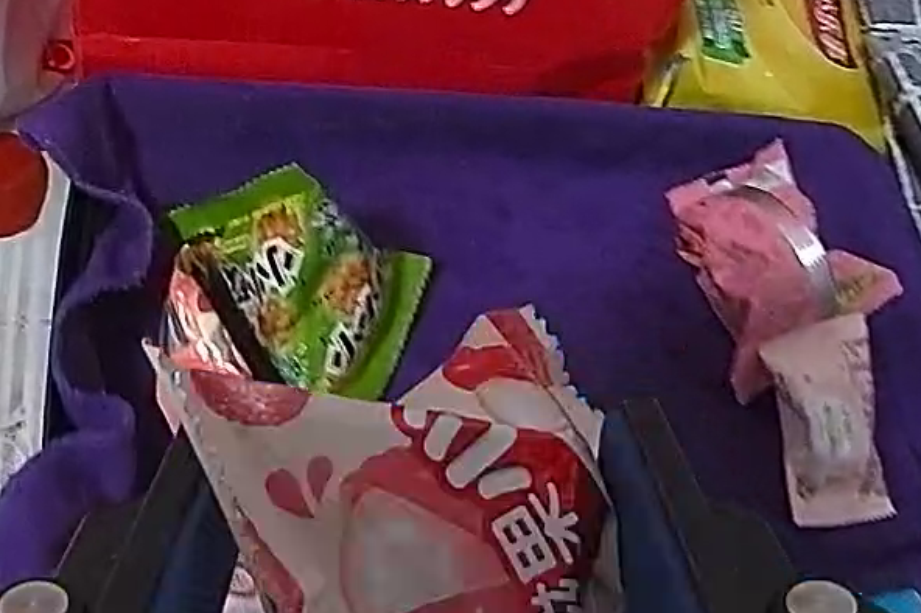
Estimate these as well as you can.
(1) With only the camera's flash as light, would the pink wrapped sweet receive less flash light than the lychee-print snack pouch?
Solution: yes
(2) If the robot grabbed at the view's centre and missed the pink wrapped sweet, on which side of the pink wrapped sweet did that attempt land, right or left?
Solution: left
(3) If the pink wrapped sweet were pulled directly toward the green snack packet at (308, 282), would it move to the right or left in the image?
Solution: left
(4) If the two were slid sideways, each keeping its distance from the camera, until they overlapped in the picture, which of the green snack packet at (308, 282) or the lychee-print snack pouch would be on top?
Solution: the lychee-print snack pouch
